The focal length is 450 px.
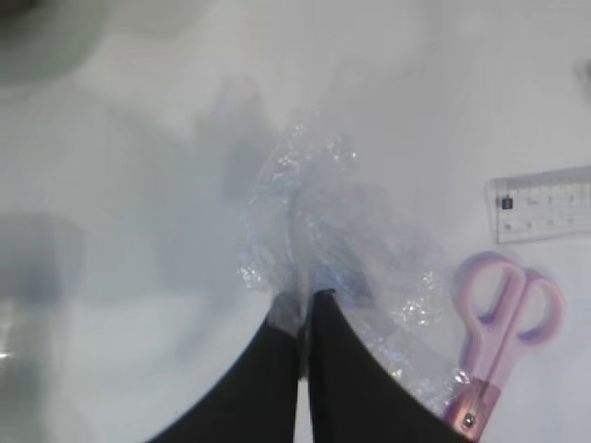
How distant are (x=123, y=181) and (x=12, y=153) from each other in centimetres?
3.6

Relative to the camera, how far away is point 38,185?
157 mm

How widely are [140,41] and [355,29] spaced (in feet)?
0.26

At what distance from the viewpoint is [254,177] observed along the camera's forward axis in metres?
0.17

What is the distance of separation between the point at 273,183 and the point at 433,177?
66 millimetres

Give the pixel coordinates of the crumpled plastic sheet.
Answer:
(342, 241)

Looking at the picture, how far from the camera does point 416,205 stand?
0.603ft

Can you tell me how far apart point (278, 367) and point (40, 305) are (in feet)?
0.37

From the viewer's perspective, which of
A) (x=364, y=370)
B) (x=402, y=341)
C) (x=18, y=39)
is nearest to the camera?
(x=364, y=370)

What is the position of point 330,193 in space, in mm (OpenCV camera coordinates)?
(13, -5, 176)

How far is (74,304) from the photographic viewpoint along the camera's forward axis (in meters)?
0.16

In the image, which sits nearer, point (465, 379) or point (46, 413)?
point (46, 413)

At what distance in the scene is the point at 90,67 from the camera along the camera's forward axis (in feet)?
0.52

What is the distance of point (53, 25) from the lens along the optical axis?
0.16 meters

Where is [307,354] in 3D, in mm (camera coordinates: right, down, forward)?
(3, 36, 110)

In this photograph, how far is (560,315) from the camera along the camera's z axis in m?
0.20

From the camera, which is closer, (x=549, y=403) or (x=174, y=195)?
(x=174, y=195)

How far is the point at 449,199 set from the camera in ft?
0.61
